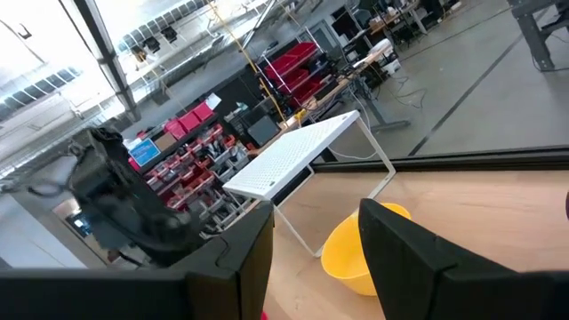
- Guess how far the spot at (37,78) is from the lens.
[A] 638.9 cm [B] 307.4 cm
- [B] 307.4 cm
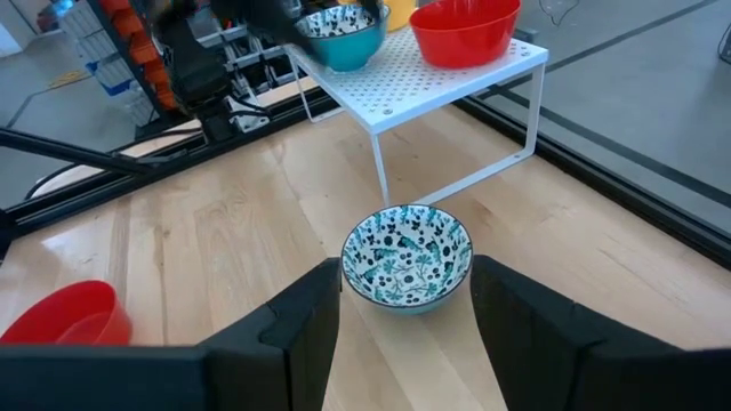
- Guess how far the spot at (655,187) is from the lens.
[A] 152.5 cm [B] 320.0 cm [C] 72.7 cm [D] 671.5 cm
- [A] 152.5 cm
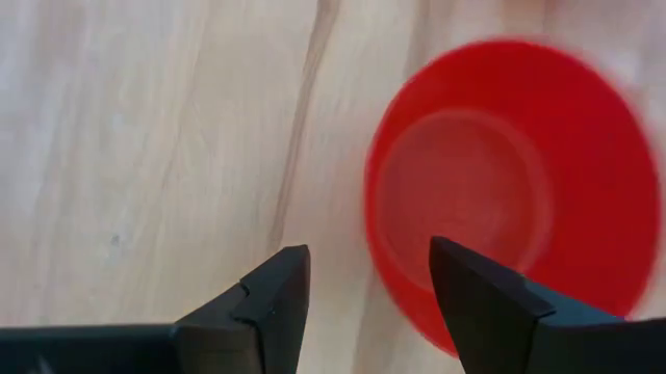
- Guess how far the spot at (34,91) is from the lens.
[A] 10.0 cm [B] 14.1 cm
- [B] 14.1 cm
